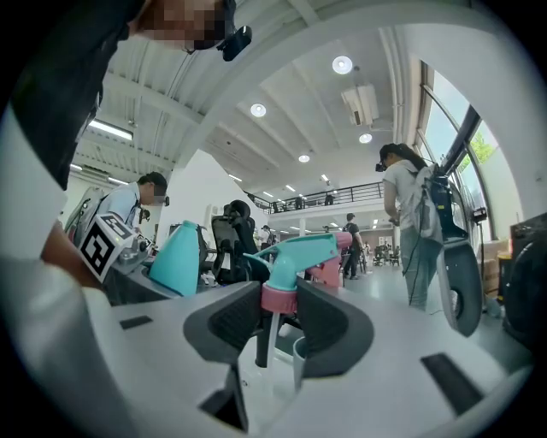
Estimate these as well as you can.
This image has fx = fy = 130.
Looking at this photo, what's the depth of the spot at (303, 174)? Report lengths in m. 7.037 metres
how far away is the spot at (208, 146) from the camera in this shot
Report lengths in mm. 5648 millimetres
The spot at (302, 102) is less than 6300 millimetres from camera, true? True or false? true
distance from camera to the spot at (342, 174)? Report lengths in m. 5.803 metres
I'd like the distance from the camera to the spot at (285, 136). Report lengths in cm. 552.8 centimetres
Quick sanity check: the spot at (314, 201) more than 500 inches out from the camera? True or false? false
